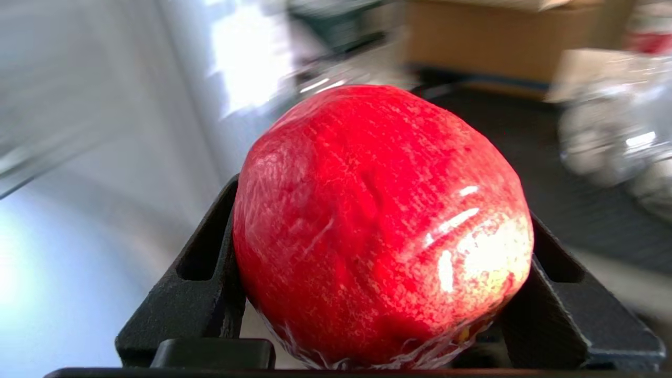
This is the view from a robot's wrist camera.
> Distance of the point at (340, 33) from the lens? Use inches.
approximately 26.7 in
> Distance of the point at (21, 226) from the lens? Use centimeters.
approximately 60.4 cm
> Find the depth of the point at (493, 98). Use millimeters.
approximately 569 mm
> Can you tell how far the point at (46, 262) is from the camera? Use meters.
approximately 0.655 m
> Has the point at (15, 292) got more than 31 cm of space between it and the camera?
yes
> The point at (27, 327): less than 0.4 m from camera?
no
